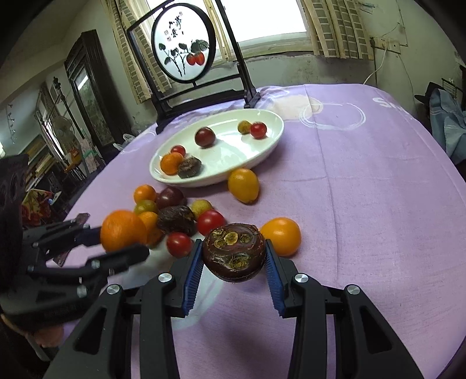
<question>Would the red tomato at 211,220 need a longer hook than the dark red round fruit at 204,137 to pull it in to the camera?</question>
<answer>No</answer>
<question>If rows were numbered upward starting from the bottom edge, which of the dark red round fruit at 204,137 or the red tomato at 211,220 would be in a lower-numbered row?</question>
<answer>The red tomato</answer>
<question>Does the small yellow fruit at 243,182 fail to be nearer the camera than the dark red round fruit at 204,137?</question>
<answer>No</answer>
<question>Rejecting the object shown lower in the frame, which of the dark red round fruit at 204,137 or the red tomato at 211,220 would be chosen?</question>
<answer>The dark red round fruit</answer>
